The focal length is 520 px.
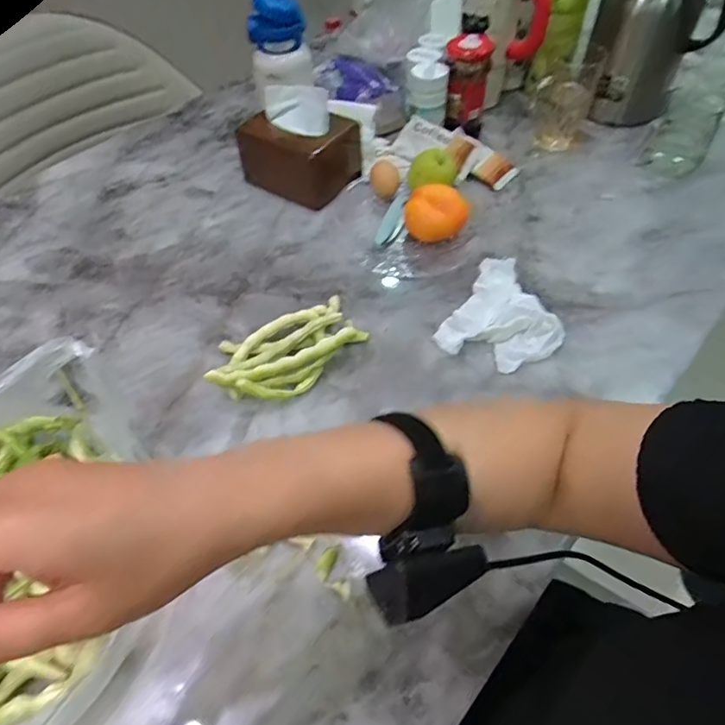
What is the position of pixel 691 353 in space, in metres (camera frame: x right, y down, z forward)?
(0.345, -0.010, 0.557)

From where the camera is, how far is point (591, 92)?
76.7 cm

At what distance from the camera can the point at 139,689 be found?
0.38 metres

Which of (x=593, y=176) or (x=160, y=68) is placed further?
(x=160, y=68)

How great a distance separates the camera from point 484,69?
0.73 meters

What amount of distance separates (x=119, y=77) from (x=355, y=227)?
55.3cm

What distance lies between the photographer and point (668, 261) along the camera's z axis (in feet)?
2.16

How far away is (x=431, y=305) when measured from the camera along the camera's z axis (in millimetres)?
611

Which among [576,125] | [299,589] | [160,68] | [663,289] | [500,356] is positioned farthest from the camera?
[160,68]

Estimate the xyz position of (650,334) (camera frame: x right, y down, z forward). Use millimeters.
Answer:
(317, -31, 585)

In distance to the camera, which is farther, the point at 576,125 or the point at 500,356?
the point at 576,125

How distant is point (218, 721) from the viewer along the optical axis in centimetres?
36.7

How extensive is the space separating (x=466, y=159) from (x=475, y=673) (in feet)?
2.09

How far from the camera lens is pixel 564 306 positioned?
0.61m

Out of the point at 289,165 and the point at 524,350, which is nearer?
the point at 524,350

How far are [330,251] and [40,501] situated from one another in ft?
1.71

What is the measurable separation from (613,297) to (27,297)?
0.70m

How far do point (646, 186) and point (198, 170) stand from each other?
651mm

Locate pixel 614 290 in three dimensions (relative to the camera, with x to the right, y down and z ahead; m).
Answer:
(0.295, -0.085, 0.623)

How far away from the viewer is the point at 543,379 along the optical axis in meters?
0.54

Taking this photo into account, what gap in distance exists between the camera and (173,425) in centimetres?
52.2

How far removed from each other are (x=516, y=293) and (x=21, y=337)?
569 mm

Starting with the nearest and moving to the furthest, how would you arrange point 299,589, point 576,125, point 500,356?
1. point 299,589
2. point 500,356
3. point 576,125
